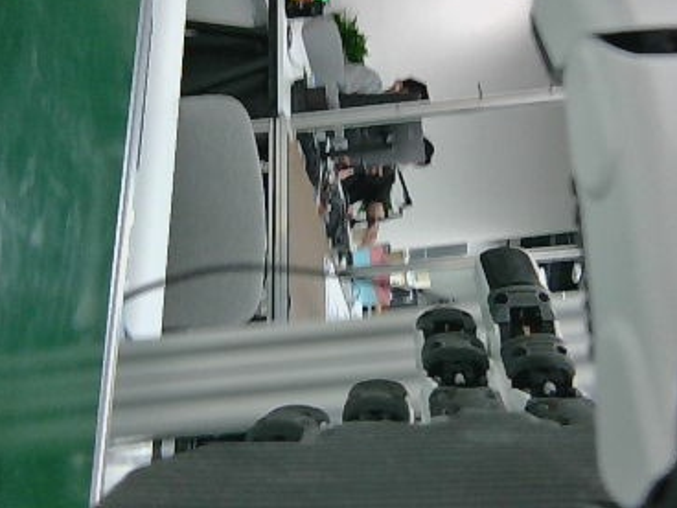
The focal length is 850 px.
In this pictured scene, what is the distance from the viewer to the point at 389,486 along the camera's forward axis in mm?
88

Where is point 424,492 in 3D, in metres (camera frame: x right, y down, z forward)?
(0.009, 0.024, 0.087)

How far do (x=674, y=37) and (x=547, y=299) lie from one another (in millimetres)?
142

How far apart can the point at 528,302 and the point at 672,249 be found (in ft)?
0.468

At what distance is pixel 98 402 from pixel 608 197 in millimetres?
375

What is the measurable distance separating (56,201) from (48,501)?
0.125 metres

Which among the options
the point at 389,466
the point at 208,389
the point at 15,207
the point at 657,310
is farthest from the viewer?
the point at 208,389

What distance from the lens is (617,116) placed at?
7.4cm

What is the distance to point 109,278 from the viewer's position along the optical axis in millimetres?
446

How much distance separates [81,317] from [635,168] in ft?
1.193

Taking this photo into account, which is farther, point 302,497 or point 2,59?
point 2,59

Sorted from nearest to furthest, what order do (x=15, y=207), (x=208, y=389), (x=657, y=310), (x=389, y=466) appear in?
(x=657, y=310) → (x=389, y=466) → (x=15, y=207) → (x=208, y=389)

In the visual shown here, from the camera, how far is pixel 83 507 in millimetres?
392

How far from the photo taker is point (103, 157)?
1.468 feet

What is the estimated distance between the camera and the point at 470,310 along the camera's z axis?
0.239 metres

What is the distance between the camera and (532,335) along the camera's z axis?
19.8 cm

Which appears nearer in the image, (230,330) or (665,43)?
(665,43)

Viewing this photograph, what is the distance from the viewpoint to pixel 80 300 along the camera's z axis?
40.3 cm

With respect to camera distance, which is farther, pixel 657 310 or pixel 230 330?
pixel 230 330

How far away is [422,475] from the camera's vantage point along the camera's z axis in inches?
3.54

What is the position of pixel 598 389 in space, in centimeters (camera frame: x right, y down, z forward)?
(2.3, 1.2, 7.5)

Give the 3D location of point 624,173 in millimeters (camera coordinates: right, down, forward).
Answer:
(25, -7, 73)
